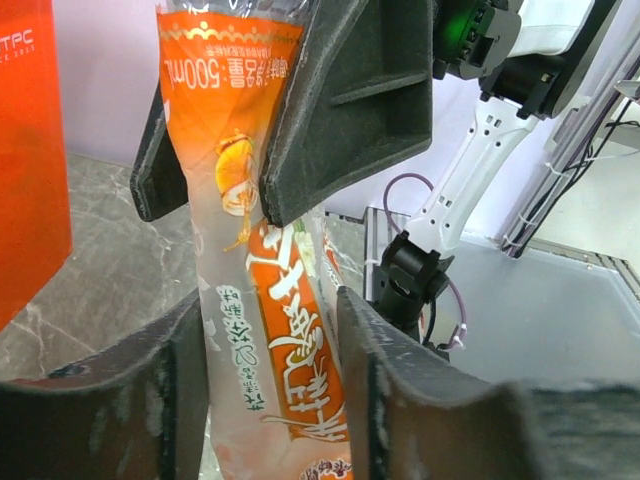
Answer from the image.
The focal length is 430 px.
Prompt: Would you say point 150,296 sits under 800 mm away from the camera?
1) No
2) Yes
Response: 2) Yes

Prompt: I want to know how far the crushed orange-labelled bottle near 211,99 is from the camera.
1) 101 mm
2) 202 mm
Response: 1) 101 mm

Prompt: what depth is point 616,78 at
1) 1211 mm
2) 672 mm
Response: 2) 672 mm

Prompt: Give me the range from the camera to point 629,111.
1) 520 mm
2) 741 mm
Response: 2) 741 mm

Prompt: For this image, determine the depth of point 626,270.
1) 7325 mm
2) 3678 mm
3) 1847 mm
4) 927 mm
Response: 4) 927 mm

Prompt: Quick check: how far is point 6,287 from the crushed orange-labelled bottle near 211,99?
1) 317 mm
2) 1397 mm
3) 520 mm
4) 852 mm
Response: 3) 520 mm

Prompt: Quick one: depth of point 577,45?
1) 1240 mm
2) 725 mm
3) 2119 mm
4) 424 mm
Response: 4) 424 mm

